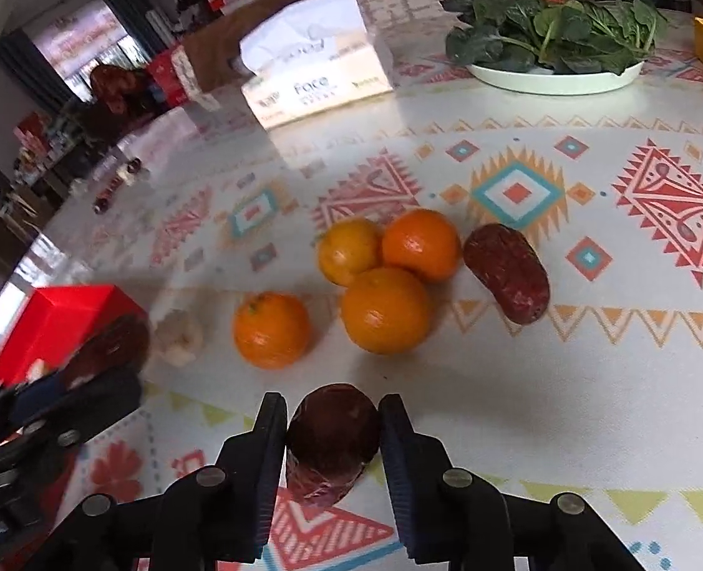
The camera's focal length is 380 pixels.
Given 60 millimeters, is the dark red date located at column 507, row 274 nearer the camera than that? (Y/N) N
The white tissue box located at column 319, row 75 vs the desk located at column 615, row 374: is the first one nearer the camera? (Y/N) N
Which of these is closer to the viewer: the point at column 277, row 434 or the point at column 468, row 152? point at column 277, row 434
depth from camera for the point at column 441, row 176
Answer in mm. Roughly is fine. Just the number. 215
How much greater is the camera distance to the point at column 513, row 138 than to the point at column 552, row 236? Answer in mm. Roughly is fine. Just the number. 54
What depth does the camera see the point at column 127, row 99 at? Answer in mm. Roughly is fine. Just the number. 2798
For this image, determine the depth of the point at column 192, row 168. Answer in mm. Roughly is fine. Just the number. 396
